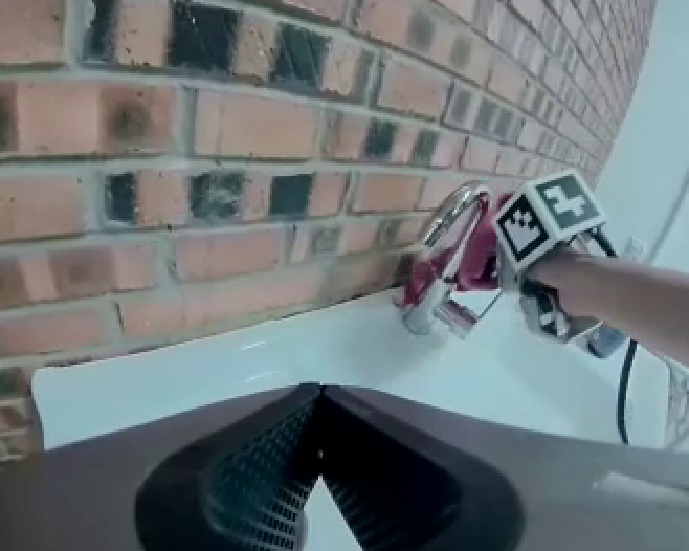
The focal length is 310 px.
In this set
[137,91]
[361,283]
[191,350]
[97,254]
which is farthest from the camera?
[361,283]

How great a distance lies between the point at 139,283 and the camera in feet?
0.78

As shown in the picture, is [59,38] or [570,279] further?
[570,279]

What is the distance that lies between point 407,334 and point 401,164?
247 mm

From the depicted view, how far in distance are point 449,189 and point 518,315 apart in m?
0.36

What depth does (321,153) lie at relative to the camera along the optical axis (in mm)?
273

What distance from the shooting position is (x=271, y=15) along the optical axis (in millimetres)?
173

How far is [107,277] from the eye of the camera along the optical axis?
215mm

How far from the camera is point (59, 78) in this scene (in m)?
0.12

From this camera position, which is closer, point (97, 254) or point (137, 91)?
point (137, 91)

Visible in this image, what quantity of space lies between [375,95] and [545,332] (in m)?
0.30

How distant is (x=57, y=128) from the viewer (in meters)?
0.14

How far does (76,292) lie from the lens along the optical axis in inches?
8.03

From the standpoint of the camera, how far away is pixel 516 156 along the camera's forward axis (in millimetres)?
521

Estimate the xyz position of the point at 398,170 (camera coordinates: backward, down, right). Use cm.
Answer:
(-35.1, -12.0, 6.4)

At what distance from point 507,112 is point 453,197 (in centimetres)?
24.9

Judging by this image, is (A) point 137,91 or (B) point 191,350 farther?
(B) point 191,350

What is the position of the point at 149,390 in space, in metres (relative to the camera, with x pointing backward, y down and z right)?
(-0.266, 0.115, -0.183)

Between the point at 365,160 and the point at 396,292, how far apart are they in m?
0.25

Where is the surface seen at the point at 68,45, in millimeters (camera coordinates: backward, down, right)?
(-113, -129, -157)

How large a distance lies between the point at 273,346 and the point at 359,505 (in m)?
0.28

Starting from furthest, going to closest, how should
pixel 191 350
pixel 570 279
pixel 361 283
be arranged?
pixel 361 283 → pixel 191 350 → pixel 570 279

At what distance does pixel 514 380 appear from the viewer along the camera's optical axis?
0.52 meters
